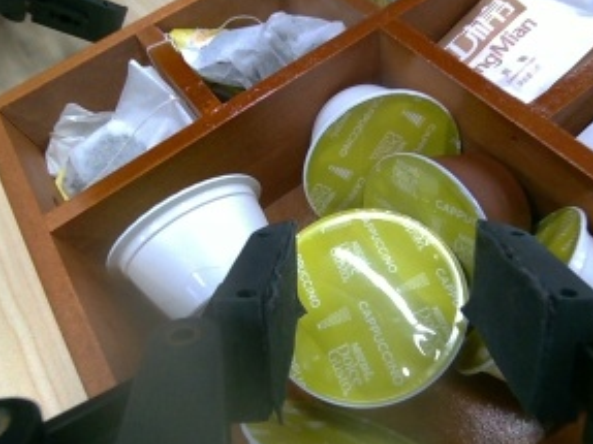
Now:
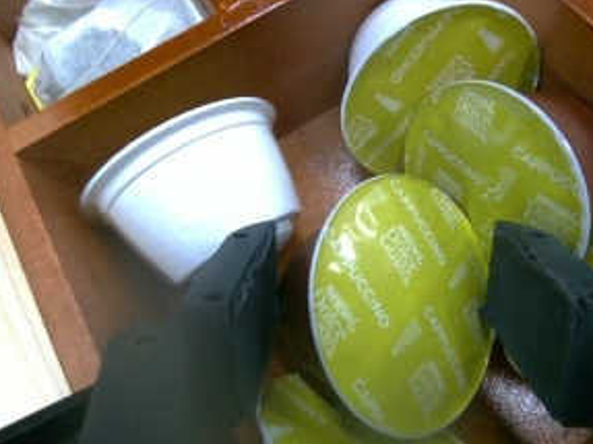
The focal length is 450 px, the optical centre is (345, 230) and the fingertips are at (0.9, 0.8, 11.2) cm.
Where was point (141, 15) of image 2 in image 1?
[146, 122]
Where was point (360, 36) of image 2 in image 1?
[316, 123]
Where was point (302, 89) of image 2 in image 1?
[277, 168]
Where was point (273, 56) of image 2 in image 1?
[249, 144]
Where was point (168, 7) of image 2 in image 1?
[166, 114]
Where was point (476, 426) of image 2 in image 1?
[433, 431]
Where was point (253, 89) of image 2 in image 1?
[237, 169]
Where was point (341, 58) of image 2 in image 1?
[305, 142]
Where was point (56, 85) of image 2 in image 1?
[80, 181]
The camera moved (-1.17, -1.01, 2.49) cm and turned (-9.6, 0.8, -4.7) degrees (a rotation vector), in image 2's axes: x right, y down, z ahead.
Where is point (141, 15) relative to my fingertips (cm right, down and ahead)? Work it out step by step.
Match in image 1: (146, 122)
Lens distortion: small
With the camera's turn undone = (146, 122) rotated by (9.6, -0.8, 4.7) degrees = (139, 19)
Shift in y = 19 - 15 = 4 px, too small to triangulate
Estimated depth ≈ 12.3 cm
Right of the camera = (x - centre x) × depth / focal length = (141 - 345) × 12.3 / 450 = -5.6 cm
Down from the camera = (y - centre y) × depth / focal length = (15 - 230) × 12.3 / 450 = -5.9 cm
Offset = (right, down, depth) - fingertips = (-5.6, -5.9, 12.3) - (0.9, 0.8, 11.2) = (-6.5, -6.7, 1.1) cm
Between the fingers? no
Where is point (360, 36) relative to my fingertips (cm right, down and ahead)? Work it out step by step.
Match in image 1: (316, 123)
Lens distortion: small
With the camera's turn undone = (316, 123) rotated by (9.6, -0.8, 4.7) degrees = (320, 37)
Shift in x = 320 - 360 = -40 px
Pixels from centre = 320 - 345 = -25 px
Depth = (focal length × move right - pixels from centre × move ahead) / shift = (450 × (-1.17) - (-25) × 2.49) / (-40) = (-526.5 - (-62.25)) / (-40) = -464.25 / (-40) = 11.6 cm
Right of the camera = (x - centre x) × depth / focal length = (360 - 345) × 11.6 / 450 = 0.4 cm
Down from the camera = (y - centre y) × depth / focal length = (36 - 230) × 11.6 / 450 = -5.0 cm
Offset = (right, down, depth) - fingertips = (0.4, -5.0, 11.6) - (0.9, 0.8, 11.2) = (-0.5, -5.8, 0.4) cm
Between the fingers? no
